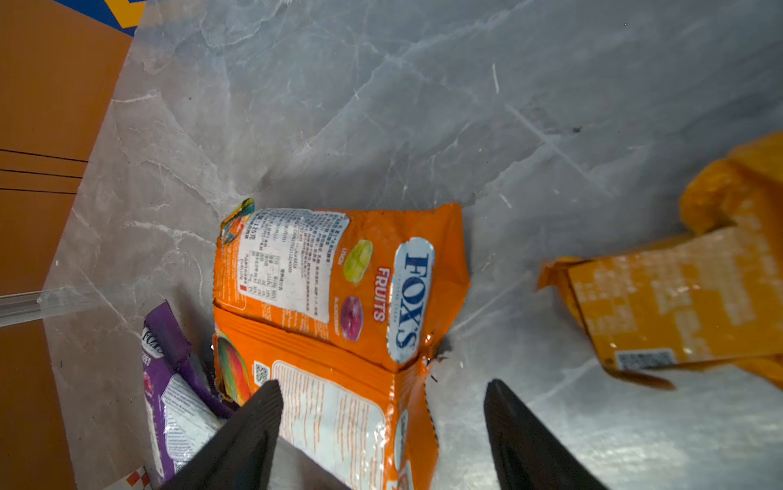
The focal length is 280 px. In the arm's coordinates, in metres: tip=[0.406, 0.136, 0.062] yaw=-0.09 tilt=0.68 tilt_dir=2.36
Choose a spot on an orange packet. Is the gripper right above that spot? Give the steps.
Orange packet: at (339, 276)
Spot straight below the gripper: (386, 386)
Gap right in the picture ≈ -0.021 m
Gap up in the picture ≈ 0.035 m
Picture right, in the arm's axes = (cos(yaw), sin(yaw)) = (cos(-0.09), sin(-0.09)) = (0.996, -0.090)
Picture up, in the arm's axes = (-sin(yaw), cos(yaw)) = (0.090, 0.996)
Move = gap right × picture right + gap up × picture up = -0.021 × (0.996, -0.090) + 0.035 × (0.090, 0.996) = (-0.018, 0.037) m
Goal = tip + move = (0.406, 0.136) + (-0.018, 0.037) = (0.388, 0.173) m
Length of the move = √((-0.018)² + 0.037²) = 0.041 m
Lined up (within 0.02 m)? 0.041 ≥ 0.02, so no
